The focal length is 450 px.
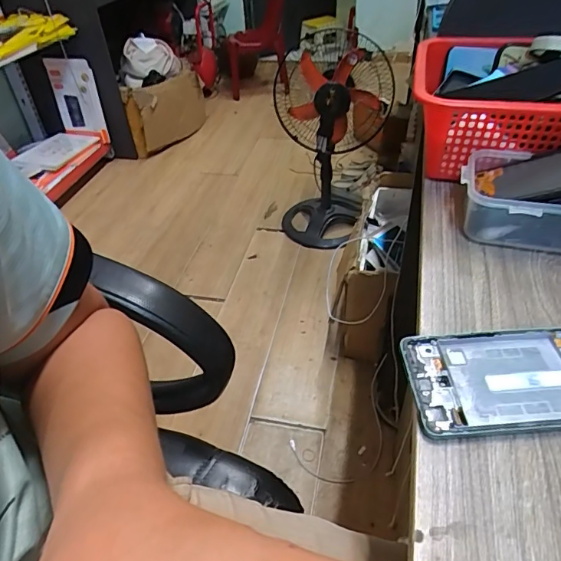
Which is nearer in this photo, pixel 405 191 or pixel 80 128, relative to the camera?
pixel 405 191

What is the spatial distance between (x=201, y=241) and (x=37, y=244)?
1.394m

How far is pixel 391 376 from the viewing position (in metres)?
1.083

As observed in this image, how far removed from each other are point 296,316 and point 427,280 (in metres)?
0.975

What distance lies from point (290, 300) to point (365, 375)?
352 millimetres

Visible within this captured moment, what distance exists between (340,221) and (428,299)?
128.4cm

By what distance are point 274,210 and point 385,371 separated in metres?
0.891

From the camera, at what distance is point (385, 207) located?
1271 millimetres

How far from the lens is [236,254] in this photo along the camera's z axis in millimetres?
1591

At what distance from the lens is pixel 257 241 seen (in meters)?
1.651

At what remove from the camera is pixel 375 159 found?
2.029m

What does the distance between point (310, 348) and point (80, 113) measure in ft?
5.104

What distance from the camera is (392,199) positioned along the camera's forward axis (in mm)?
1290

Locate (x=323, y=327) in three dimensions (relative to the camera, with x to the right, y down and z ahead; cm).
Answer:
(12.4, 13.5, 128.8)

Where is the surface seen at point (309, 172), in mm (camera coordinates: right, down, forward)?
(126, -476, 1968)

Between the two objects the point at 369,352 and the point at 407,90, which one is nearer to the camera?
the point at 369,352

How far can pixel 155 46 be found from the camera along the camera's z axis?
2.269 meters

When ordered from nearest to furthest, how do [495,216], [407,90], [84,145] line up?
1. [495,216]
2. [407,90]
3. [84,145]

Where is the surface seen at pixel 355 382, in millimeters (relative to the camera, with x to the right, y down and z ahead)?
(197, 266, 1168)

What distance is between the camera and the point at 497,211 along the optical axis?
0.376 m

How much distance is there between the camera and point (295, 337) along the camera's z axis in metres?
1.283

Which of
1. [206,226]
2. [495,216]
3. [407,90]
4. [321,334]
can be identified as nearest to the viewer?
[495,216]

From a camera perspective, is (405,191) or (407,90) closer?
(405,191)
